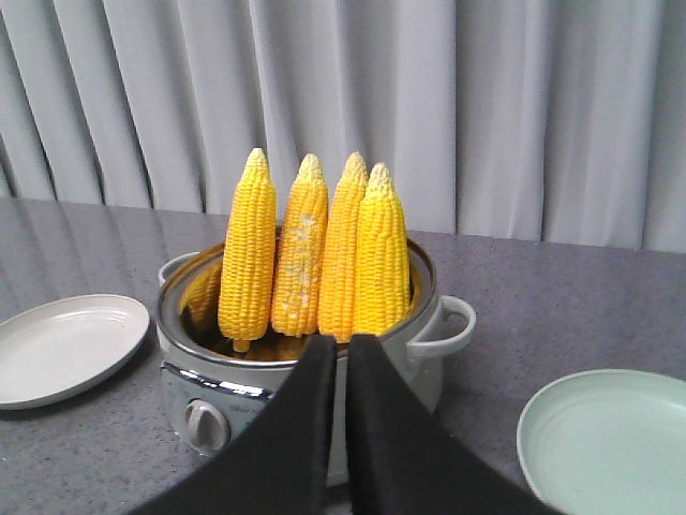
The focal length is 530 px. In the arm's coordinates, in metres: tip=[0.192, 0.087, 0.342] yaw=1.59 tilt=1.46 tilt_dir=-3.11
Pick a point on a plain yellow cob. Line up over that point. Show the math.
Plain yellow cob: pixel (251, 233)
Going straight down, the gripper lands at: (341, 373)
Offset right in the picture ≈ -0.097 m
Offset up in the picture ≈ 0.347 m
Picture right, in the arm's axes = (cos(yaw), sin(yaw)) = (cos(1.59), sin(1.59)) = (-0.019, 1.000)
Picture up, in the arm's axes = (-sin(yaw), cos(yaw)) = (-1.000, -0.019)
Move = offset right × picture right + offset up × picture up = -0.097 × (-0.019, 1.000) + 0.347 × (-1.000, -0.019) = (-0.345, -0.104) m
Goal = tip + move = (0.192, 0.087) + (-0.345, -0.104) = (-0.153, -0.017) m
Length of the move = √((-0.345)² + (-0.104)²) = 0.360 m
Already lined up (within 0.02 m)? 0.360 ≥ 0.02, so no
